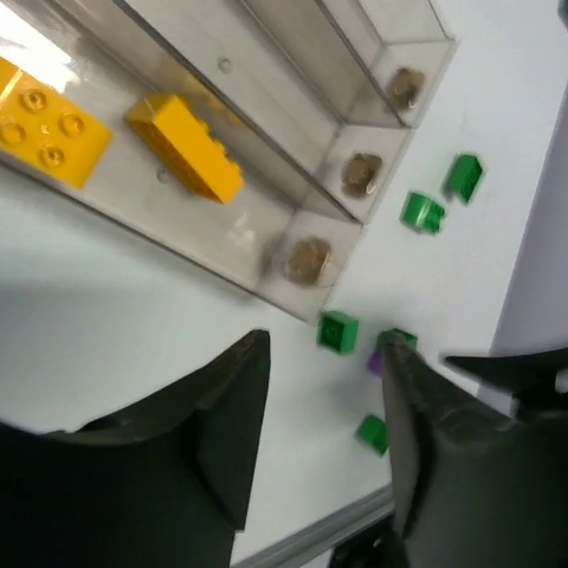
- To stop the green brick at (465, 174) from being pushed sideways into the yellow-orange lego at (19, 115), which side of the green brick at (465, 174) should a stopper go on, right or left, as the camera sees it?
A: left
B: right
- A: left
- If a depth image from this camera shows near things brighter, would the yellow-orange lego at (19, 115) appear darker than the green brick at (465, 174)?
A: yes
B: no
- B: no
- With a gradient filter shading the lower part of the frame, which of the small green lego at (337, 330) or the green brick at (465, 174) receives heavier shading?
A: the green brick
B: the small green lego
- B: the small green lego
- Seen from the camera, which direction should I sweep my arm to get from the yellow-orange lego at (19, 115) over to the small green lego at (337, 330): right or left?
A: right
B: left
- A: right
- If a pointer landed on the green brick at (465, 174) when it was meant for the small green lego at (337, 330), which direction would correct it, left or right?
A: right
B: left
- B: left
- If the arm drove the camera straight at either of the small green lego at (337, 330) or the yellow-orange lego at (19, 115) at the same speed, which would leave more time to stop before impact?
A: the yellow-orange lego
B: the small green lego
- B: the small green lego
